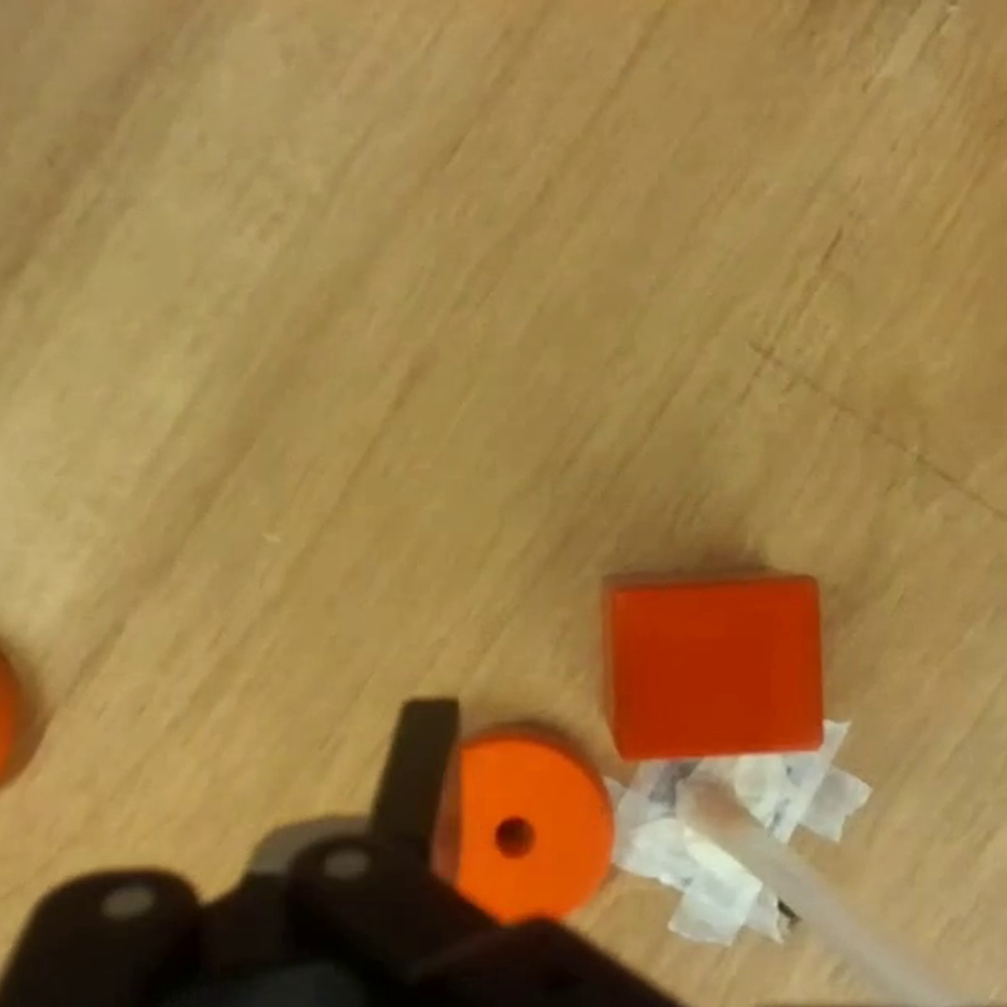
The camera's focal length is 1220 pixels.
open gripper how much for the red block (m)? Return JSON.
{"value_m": 0.03}
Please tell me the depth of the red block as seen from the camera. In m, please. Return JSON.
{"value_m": 0.19}
